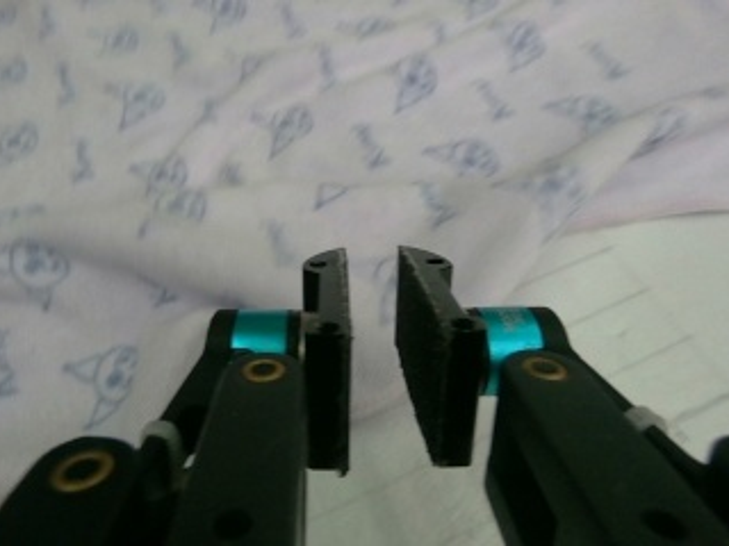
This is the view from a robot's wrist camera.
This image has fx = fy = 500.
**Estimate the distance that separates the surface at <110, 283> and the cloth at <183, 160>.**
Close to 62 millimeters.

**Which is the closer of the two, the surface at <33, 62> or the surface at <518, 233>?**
The surface at <518, 233>, by the look of it.

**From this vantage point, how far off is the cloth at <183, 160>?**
The camera is 204 millimeters from the cloth at <183, 160>.

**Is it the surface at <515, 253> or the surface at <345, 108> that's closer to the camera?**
The nearer one is the surface at <515, 253>.

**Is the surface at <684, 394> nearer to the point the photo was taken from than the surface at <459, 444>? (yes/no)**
No.

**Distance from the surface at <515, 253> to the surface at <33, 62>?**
Best guess: 251 millimeters.

